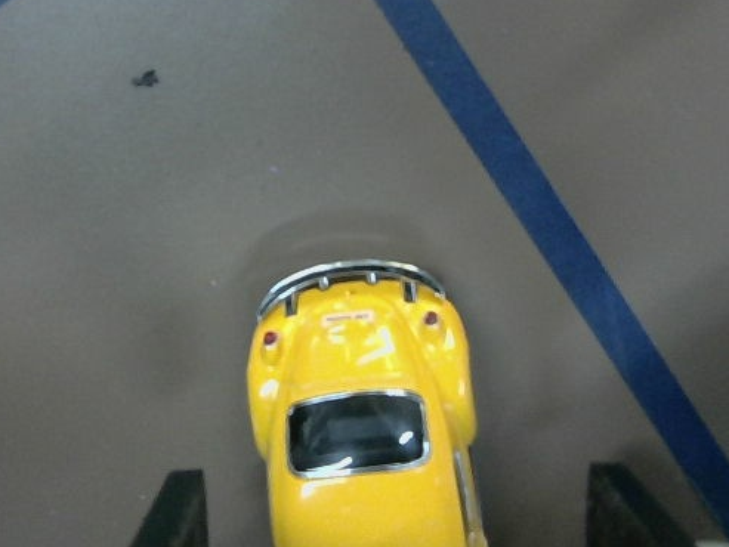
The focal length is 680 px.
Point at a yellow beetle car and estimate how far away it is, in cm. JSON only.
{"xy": [363, 414], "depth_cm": 13.1}
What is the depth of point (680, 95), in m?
0.146
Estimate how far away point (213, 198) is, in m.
0.158
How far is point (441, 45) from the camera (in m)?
0.148
